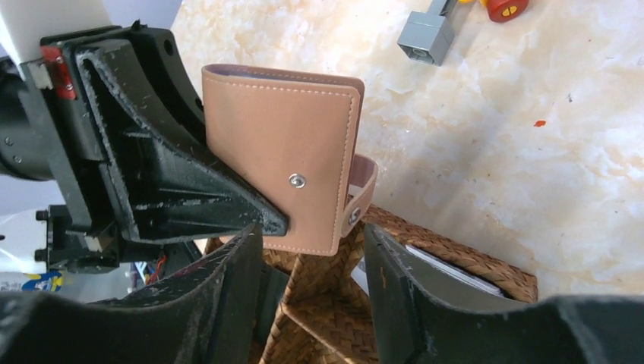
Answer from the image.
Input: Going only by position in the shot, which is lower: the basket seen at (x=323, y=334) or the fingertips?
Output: The basket seen at (x=323, y=334).
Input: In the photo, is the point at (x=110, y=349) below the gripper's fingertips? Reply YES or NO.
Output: YES.
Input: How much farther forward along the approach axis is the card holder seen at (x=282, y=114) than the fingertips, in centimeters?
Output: 4.0
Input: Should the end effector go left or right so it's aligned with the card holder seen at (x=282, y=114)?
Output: left
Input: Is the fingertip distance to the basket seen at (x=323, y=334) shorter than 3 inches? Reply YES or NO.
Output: NO.
